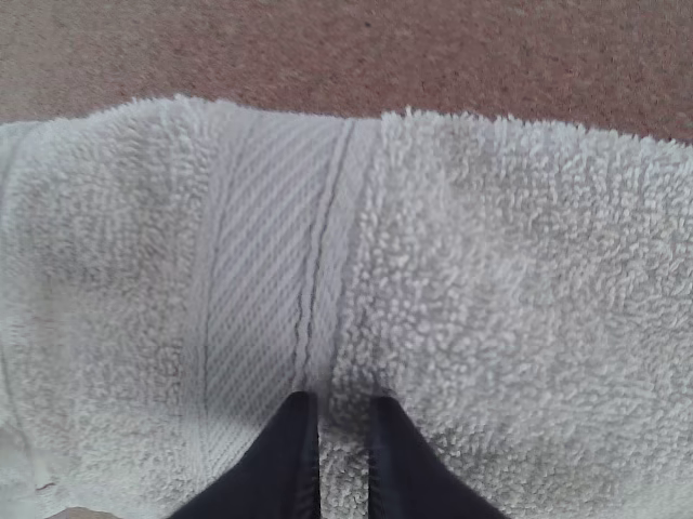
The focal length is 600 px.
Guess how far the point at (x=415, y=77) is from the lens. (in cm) 14.0 centimeters
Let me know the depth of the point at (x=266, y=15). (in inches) 5.8 inches
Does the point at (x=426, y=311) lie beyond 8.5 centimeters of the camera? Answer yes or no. yes
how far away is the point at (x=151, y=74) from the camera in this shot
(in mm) 156 millimeters
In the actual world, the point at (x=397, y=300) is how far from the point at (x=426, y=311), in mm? 6 millimeters
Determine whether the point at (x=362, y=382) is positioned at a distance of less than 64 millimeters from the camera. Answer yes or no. no
